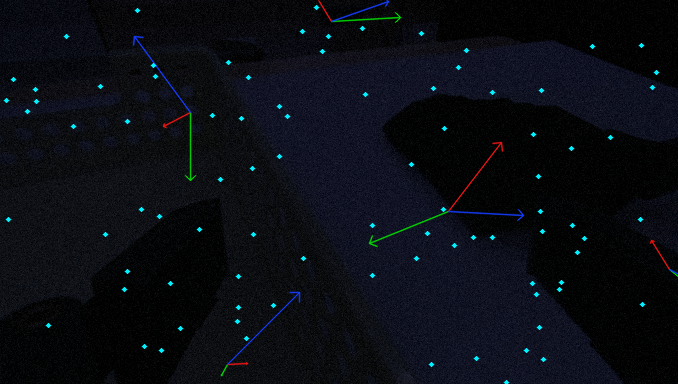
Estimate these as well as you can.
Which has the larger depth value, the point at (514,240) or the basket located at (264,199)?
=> The point at (514,240) is further.
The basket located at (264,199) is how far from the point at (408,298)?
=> It's about 3.9 inches.
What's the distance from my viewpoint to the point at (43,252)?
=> Somewhere near 7.9 inches.
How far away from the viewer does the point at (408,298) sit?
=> The camera is 7.8 inches from the point at (408,298).
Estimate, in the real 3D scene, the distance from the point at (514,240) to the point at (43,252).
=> They're about 11.7 inches apart.
